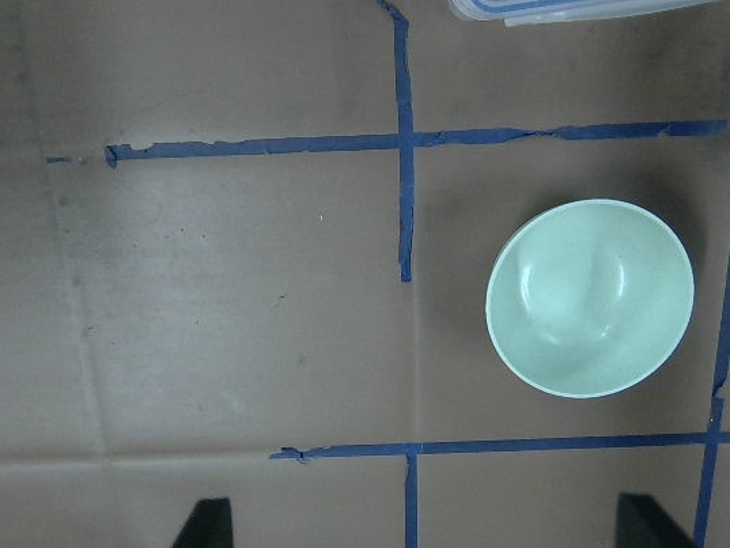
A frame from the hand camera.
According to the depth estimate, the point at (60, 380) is 0.49 meters from the camera.
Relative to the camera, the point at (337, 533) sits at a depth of 0.52 meters.
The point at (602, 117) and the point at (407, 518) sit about 0.34 meters from each other.
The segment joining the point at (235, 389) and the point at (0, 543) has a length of 0.25 meters.
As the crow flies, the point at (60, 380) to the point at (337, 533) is 0.25 meters.
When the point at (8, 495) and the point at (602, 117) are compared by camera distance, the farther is the point at (8, 495).
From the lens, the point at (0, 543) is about 0.53 meters away.
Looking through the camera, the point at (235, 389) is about 0.48 meters away.
